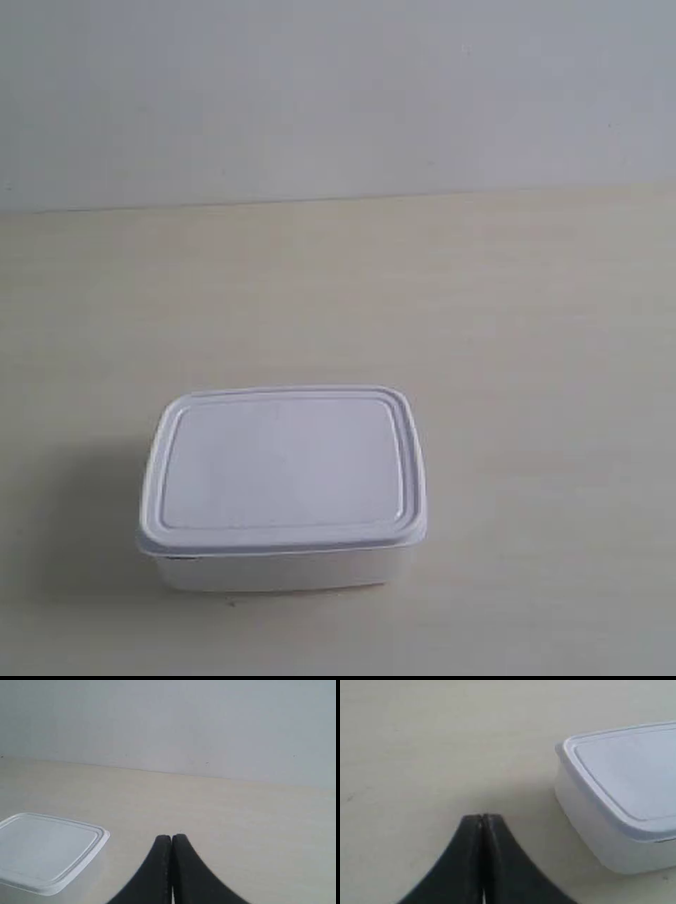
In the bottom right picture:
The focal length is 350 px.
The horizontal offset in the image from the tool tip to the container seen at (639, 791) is 5.3 in right.
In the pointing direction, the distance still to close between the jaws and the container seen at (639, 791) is 6.5 in.
